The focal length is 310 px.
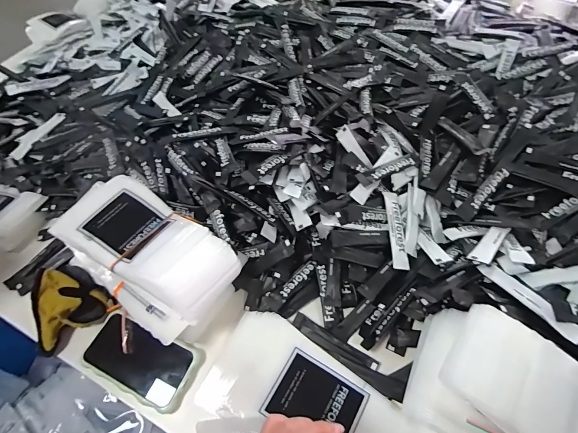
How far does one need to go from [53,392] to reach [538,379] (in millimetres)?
772

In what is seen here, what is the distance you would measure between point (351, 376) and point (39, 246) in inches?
21.72

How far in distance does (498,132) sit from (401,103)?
16.6 cm

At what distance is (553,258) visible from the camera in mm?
413

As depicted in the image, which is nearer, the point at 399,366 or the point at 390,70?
the point at 399,366

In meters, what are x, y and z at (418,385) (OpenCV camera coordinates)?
(0.150, 0.196, 0.363)

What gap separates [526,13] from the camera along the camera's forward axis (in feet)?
2.259

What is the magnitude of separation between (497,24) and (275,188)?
1.907 feet

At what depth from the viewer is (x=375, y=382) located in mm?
384

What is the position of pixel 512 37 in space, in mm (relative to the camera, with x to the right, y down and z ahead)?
(429, -343, 601)

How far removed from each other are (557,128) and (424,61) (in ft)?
0.825

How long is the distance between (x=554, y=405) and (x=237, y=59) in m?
0.717

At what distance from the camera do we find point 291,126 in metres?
0.506

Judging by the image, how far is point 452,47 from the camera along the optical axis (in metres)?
0.606

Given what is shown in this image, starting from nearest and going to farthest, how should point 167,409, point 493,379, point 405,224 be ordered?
point 493,379, point 167,409, point 405,224

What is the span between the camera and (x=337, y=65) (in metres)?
0.617

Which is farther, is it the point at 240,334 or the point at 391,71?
the point at 391,71

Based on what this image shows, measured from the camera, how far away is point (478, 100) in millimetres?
530

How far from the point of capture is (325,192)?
0.472 m

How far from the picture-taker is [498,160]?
0.478m

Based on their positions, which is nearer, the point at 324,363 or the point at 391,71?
the point at 324,363

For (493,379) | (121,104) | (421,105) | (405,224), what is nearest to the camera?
(493,379)

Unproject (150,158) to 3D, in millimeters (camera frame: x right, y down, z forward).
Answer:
(-226, -94, 511)
